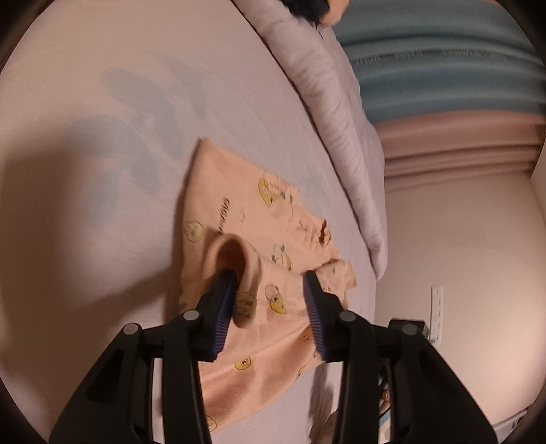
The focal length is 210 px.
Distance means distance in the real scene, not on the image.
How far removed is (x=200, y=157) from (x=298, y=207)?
157 mm

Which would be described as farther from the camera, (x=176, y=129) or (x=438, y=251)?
(x=438, y=251)

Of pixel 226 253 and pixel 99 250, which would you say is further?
pixel 226 253

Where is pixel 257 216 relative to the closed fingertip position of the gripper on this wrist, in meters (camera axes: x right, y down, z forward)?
(-0.015, -0.042, 0.064)

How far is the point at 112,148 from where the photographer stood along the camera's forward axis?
0.278ft

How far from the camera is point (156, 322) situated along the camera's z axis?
0.325 feet

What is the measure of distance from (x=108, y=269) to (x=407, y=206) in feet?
5.89

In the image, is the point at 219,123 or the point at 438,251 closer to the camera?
the point at 219,123

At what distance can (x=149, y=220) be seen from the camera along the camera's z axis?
0.10m

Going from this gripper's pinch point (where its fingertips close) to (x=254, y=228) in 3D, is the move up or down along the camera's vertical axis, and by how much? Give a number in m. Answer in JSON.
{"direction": "up", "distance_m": 0.030}

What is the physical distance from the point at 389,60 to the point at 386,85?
180 mm

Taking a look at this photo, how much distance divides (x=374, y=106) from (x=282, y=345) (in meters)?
1.32

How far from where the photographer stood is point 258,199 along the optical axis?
0.20 m

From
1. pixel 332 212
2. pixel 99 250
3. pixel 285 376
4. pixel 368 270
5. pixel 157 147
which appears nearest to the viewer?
pixel 99 250

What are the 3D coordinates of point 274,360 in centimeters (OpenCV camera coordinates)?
(0.1, 14.3, 18.7)

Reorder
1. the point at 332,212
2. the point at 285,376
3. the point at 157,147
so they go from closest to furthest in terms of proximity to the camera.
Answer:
the point at 157,147
the point at 285,376
the point at 332,212

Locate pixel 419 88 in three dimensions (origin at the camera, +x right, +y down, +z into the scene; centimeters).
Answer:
(84.2, -78.1, 80.3)

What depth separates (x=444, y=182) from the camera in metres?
1.31

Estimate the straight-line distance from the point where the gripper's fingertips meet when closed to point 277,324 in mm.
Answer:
65

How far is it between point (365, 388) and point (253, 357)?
148 millimetres

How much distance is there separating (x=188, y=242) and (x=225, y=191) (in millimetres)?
54

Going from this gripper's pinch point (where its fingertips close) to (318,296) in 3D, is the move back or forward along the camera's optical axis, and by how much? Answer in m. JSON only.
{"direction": "back", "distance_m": 0.034}

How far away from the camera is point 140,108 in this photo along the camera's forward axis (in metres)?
0.10

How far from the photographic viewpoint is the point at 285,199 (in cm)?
23.9

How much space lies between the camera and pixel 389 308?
3.954 ft

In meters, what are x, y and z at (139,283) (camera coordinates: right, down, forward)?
(-0.073, 0.032, 0.095)

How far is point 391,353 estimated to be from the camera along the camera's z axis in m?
0.06
